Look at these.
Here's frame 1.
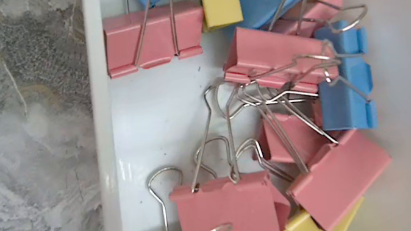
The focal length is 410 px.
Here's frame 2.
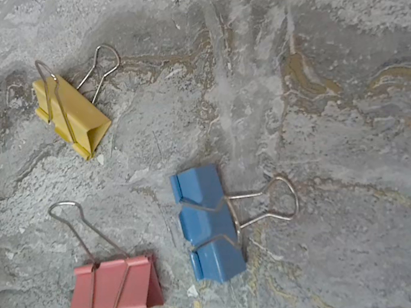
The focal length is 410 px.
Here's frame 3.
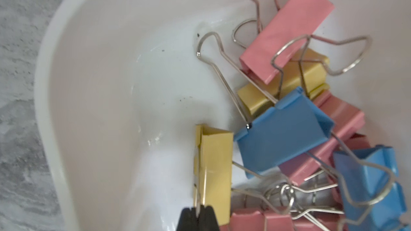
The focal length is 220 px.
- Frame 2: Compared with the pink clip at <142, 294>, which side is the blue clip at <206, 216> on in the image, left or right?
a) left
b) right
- b) right
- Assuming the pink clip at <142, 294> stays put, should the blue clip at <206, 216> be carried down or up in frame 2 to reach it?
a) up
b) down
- b) down
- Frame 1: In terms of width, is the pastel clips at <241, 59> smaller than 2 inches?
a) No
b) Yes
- b) Yes
